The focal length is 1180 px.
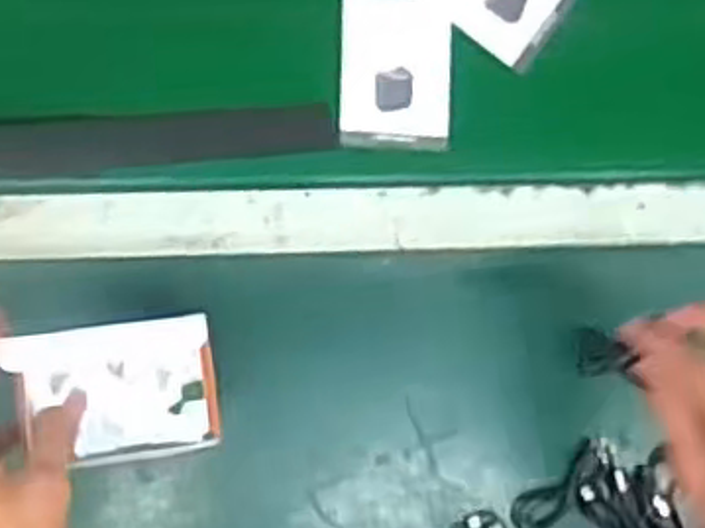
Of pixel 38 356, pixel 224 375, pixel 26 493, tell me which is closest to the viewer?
pixel 26 493

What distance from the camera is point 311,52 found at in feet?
2.48

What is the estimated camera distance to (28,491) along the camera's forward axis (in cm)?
54.3

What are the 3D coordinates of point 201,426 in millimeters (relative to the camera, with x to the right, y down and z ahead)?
(-77, 83, 608)

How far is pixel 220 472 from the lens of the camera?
2.348 ft

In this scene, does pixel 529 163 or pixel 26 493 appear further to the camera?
pixel 529 163

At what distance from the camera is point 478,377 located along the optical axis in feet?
2.45

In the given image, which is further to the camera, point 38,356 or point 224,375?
point 224,375

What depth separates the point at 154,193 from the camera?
0.72m

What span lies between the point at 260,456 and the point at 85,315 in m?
0.14

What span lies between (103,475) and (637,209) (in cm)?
37.3

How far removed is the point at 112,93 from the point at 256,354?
0.20 metres

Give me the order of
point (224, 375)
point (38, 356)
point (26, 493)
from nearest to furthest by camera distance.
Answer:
point (26, 493), point (38, 356), point (224, 375)

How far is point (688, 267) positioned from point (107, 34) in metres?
0.41

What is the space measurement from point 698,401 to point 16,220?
404 millimetres

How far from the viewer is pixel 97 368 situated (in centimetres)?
61.0

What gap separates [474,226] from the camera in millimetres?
752

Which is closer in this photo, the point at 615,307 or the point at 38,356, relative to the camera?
the point at 38,356

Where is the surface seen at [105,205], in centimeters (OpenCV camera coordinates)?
(-15.0, -3.6, 71.5)

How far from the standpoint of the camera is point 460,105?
757 millimetres

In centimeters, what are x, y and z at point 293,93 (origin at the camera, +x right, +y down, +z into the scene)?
(-3.8, -11.0, 75.3)

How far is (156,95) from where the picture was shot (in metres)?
0.76

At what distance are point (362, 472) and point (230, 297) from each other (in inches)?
5.29
